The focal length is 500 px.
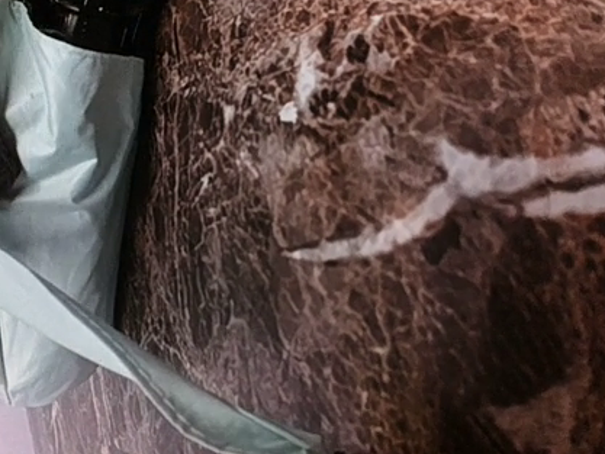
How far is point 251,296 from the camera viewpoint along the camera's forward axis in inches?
4.76

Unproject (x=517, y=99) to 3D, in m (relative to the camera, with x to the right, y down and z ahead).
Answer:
(0.032, -0.019, 0.067)

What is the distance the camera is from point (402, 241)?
85 mm

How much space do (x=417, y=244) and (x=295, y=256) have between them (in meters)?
0.03

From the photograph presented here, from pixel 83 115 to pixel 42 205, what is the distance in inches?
1.19

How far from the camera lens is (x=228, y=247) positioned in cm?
12.7

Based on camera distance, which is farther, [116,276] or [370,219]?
[116,276]

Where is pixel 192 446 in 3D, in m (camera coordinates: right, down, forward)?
(-0.037, 0.073, 0.153)

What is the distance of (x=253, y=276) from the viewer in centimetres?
12.0

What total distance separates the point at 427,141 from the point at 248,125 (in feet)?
0.17

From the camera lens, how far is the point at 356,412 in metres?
0.10

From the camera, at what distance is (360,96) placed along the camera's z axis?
0.297ft

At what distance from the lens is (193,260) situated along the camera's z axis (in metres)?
0.14

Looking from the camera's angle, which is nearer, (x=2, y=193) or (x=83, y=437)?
(x=2, y=193)

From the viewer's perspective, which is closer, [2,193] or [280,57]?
[280,57]

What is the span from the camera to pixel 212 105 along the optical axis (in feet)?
0.43

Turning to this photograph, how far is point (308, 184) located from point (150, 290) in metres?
0.09

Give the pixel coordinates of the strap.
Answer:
[86,347]
